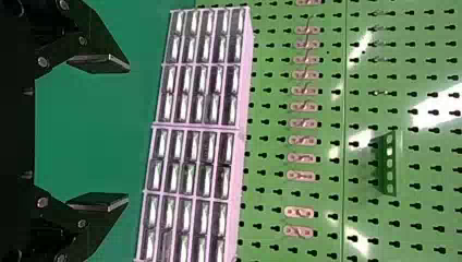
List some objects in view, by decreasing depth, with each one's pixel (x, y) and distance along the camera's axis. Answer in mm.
- green pegboard: [388, 64], 663 mm
- green metal bracket: [387, 149], 592 mm

